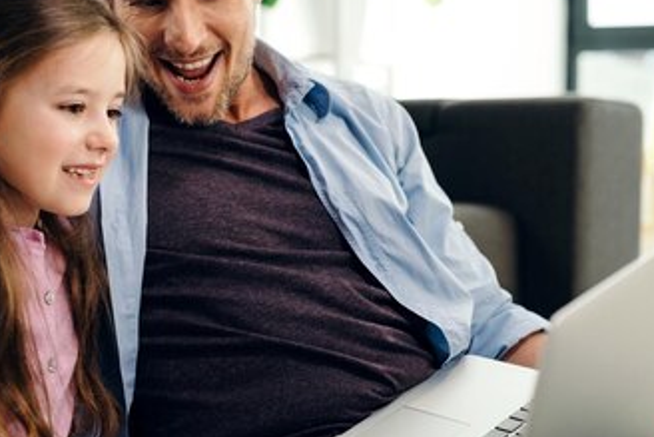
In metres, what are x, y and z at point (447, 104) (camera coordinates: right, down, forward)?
(0.21, -0.20, 1.84)

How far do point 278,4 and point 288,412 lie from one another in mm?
2478

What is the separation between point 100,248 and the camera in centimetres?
98

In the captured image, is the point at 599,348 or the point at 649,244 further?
the point at 649,244

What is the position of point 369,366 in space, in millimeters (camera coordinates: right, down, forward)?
(41, 141, 993)

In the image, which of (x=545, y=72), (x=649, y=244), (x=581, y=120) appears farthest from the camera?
(x=545, y=72)

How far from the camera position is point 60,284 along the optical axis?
898 millimetres

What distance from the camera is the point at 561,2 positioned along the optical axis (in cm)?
504

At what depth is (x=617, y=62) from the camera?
4.96 m

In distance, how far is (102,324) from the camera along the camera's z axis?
3.15ft

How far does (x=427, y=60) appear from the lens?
14.2 ft

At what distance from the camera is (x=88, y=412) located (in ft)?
2.96

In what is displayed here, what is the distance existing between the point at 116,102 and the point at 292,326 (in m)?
0.27

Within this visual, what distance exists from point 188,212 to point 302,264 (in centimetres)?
13

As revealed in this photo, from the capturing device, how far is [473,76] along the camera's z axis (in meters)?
4.60

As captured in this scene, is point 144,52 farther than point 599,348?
Yes

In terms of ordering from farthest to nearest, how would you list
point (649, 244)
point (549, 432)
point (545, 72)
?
1. point (545, 72)
2. point (649, 244)
3. point (549, 432)

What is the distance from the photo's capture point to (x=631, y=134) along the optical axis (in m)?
1.85

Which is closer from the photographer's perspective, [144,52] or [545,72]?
[144,52]

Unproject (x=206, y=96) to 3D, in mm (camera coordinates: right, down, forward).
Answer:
(-128, -129, 1097)

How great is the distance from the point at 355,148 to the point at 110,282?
14.4 inches

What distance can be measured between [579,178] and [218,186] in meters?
0.83

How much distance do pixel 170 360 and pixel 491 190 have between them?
94 cm
